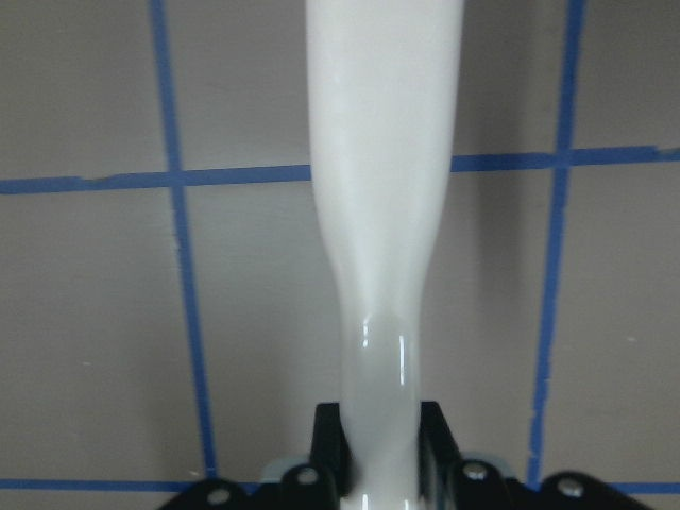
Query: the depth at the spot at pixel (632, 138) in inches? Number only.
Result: 11.4
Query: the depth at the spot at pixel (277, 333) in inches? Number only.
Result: 13.5
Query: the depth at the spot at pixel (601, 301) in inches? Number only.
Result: 12.5
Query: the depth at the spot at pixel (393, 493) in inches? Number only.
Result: 5.2
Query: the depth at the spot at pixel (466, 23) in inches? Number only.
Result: 11.0
